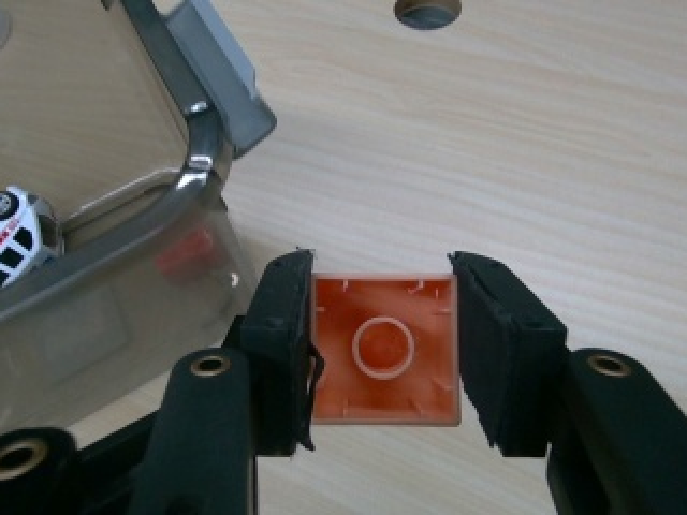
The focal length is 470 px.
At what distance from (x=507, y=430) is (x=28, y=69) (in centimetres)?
43.2

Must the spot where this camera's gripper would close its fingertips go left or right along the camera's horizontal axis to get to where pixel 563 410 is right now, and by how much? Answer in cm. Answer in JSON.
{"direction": "right", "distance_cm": 2.4}

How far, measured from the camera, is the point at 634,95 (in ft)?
0.964

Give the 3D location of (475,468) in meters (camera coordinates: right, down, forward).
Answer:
(0.060, 0.096, 0.210)

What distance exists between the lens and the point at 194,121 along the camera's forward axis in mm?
144

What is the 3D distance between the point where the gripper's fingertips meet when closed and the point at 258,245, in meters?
0.170

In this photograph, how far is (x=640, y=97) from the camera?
293mm

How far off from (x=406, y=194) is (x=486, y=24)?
15.7 centimetres

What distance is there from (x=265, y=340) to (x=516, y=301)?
41 mm

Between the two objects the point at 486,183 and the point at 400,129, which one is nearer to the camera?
the point at 486,183

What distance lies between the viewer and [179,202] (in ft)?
0.433

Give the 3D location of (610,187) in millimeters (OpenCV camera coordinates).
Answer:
(153, -40, 266)

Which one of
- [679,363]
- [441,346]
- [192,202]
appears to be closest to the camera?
[441,346]

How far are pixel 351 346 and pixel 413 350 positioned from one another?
1.2 centimetres

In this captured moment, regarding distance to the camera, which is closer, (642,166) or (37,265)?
(37,265)

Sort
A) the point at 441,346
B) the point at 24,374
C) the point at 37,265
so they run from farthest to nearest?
the point at 37,265, the point at 24,374, the point at 441,346

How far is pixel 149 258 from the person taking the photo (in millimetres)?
132

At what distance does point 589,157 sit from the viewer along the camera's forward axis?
0.908 ft

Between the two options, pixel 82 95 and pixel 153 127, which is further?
pixel 82 95

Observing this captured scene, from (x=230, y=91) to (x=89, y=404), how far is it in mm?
173

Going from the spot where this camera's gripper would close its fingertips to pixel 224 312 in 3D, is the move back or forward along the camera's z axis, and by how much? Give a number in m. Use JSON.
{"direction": "forward", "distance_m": 0.116}

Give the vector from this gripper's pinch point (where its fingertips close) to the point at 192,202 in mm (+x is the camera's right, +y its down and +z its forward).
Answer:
(-52, -22, 20)

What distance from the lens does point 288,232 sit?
274mm

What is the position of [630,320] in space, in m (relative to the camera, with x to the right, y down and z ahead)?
(0.143, 0.032, 0.232)

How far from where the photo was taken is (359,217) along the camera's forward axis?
0.898ft

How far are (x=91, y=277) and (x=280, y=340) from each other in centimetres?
8.2

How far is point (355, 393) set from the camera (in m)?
0.089
